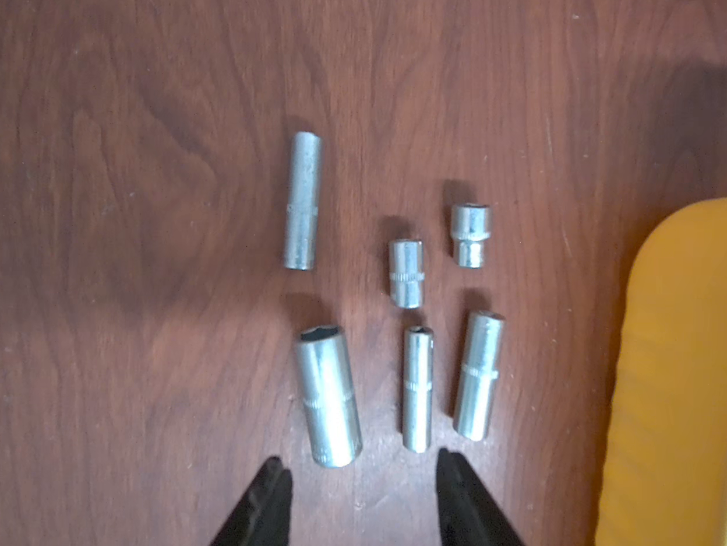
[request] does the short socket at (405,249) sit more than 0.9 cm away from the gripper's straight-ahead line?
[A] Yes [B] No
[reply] [A]
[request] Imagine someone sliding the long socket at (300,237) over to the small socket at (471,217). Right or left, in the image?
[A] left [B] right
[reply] [B]
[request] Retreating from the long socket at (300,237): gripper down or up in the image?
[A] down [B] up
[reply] [A]
